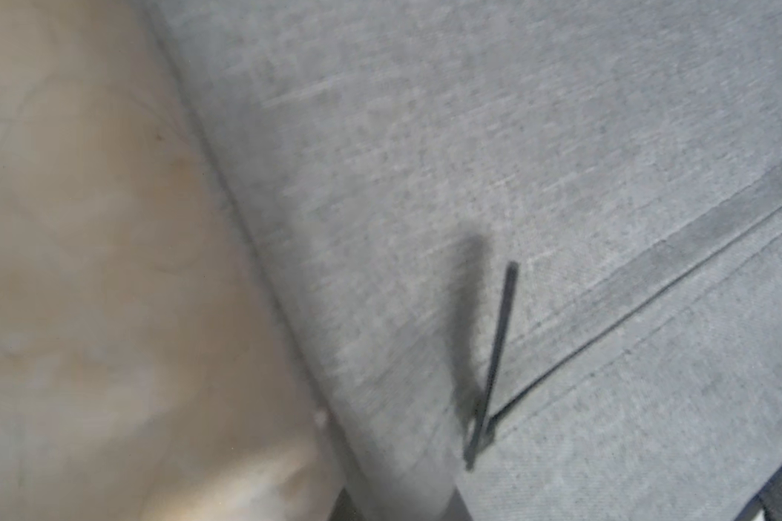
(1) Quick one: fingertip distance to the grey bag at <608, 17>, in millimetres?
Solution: Something like 104 millimetres.
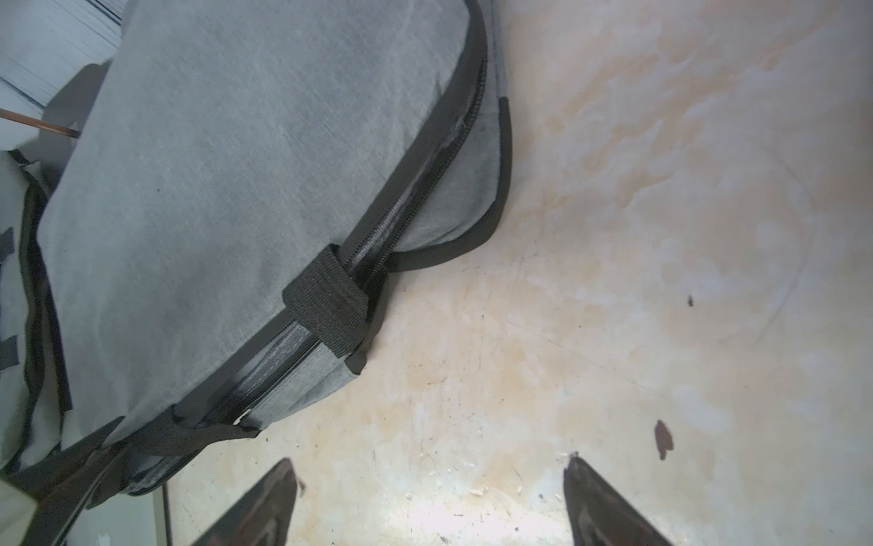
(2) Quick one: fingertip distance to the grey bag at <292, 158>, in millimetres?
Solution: Something like 153 millimetres.
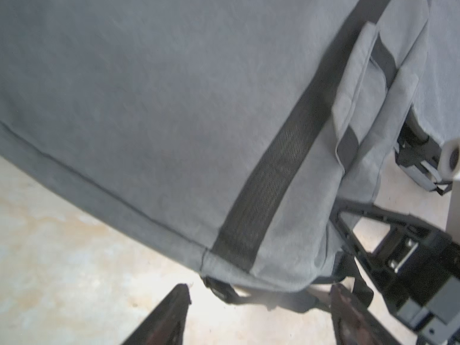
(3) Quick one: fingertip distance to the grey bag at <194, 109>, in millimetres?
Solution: Something like 106 millimetres.
